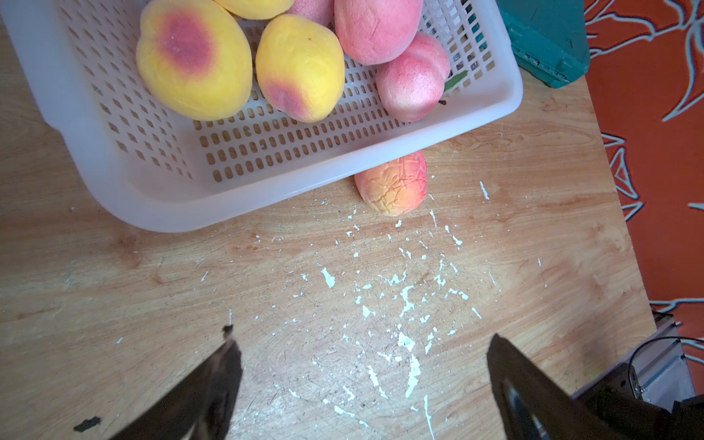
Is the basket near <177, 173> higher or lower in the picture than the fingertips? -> Higher
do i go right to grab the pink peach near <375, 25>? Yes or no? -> Yes
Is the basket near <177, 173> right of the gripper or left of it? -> Left
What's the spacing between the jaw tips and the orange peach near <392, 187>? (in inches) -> Around 6.1 in
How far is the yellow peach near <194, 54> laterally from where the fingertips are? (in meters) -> Left: 0.108 m
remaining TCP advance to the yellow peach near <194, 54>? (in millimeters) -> Around 129 mm
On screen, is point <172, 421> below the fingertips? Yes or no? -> Yes
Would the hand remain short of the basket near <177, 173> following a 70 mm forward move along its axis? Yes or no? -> Yes
